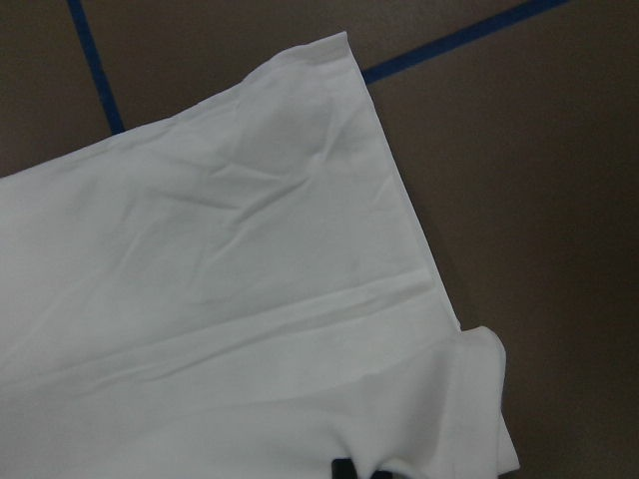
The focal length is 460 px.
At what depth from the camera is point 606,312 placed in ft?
0.911

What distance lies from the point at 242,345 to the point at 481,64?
24.0cm

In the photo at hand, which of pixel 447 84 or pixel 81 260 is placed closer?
pixel 447 84

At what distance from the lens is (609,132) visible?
11.14 inches

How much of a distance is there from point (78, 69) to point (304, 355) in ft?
0.862

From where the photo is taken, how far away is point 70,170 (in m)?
0.330

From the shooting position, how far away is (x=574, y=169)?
0.285 meters

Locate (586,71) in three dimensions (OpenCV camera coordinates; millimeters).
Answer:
(165, -104, 286)

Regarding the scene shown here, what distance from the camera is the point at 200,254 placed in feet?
1.020

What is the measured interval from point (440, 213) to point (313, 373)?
0.431 feet

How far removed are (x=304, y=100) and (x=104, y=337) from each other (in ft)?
0.699

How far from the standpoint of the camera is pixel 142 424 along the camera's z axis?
12.27 inches

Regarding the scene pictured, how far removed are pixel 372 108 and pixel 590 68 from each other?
136mm

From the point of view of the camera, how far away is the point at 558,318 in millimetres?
281

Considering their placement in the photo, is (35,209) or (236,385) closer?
(236,385)

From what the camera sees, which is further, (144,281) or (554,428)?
(144,281)

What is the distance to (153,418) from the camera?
0.311m

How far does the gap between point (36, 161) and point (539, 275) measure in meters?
0.357

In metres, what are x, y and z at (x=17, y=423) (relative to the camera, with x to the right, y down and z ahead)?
(-0.219, 0.134, 0.331)

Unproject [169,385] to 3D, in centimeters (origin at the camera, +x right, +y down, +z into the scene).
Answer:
(-10.2, 10.0, 31.2)

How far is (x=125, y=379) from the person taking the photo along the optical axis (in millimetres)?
318
